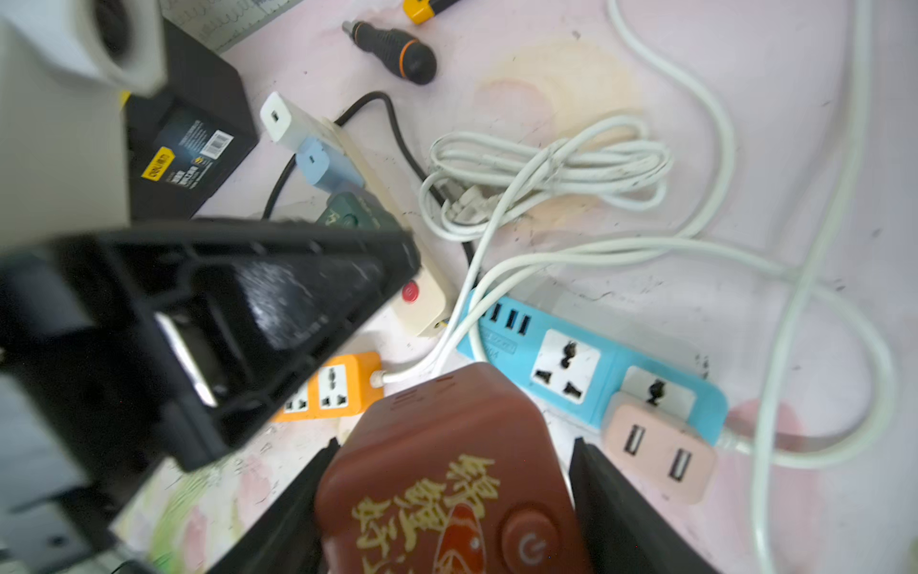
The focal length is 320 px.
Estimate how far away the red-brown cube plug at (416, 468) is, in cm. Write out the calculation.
Real size ≈ 5.2 cm
Edge pixels: (327, 468), (560, 468)
Apparent size = 560 − 327 = 233 px
Distance from the camera = focal length × real size / apparent size = 320 × 5.2 / 233 = 7.1 cm
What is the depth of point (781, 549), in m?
0.173
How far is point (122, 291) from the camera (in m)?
0.079
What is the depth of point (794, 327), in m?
0.162
